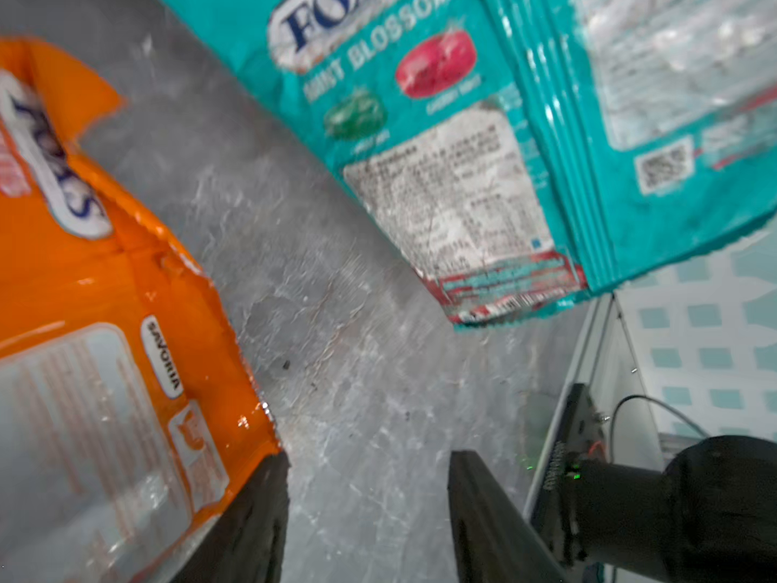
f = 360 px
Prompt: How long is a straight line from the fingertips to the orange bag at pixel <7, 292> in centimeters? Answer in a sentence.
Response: Distance is 9.0 cm.

